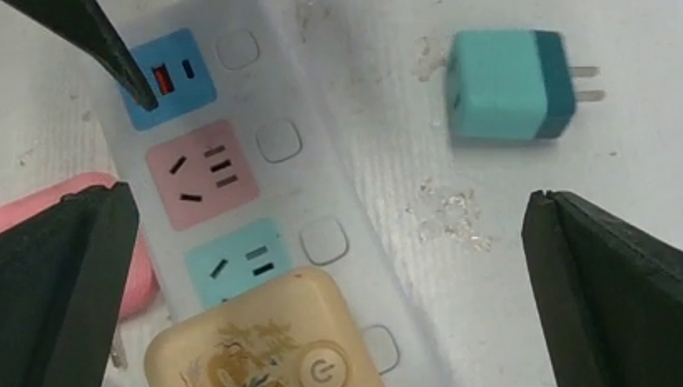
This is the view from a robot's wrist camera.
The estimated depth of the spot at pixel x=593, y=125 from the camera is 31 cm.
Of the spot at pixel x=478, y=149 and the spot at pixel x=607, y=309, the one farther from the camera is the spot at pixel x=478, y=149.
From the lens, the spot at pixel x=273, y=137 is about 27 cm away.
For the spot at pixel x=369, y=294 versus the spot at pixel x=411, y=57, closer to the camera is the spot at pixel x=369, y=294.
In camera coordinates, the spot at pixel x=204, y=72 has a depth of 28 cm.
